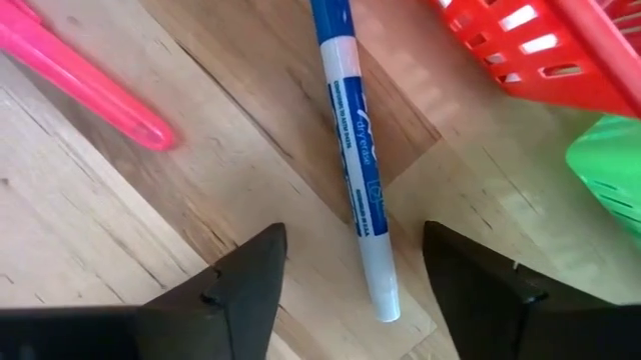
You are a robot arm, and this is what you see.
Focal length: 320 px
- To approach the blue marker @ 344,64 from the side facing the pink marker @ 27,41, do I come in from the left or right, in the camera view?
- left
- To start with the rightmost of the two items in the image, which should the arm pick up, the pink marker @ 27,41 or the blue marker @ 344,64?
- the blue marker
